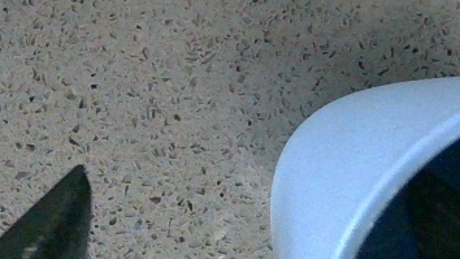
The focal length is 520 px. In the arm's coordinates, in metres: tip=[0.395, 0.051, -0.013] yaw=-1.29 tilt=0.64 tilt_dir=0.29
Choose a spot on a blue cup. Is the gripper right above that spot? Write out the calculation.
Blue cup: pixel (365, 171)
Going straight down, the gripper lands at: (220, 165)
Offset right in the picture ≈ 0.014 m
Offset up in the picture ≈ 0.005 m
Picture right, in the arm's axes = (cos(yaw), sin(yaw)) = (cos(-1.29), sin(-1.29)) = (0.277, -0.961)
Picture up, in the arm's axes = (-sin(yaw), cos(yaw)) = (0.961, 0.277)
Move = offset right × picture right + offset up × picture up = 0.014 × (0.277, -0.961) + 0.005 × (0.961, 0.277) = (0.009, -0.012) m
Goal = tip + move = (0.395, 0.051) + (0.009, -0.012) = (0.404, 0.039) m
Length of the move = √(0.009² + (-0.012)²) = 0.015 m
Lined up (within 0.02 m)? 0.015 < 0.02, so yes
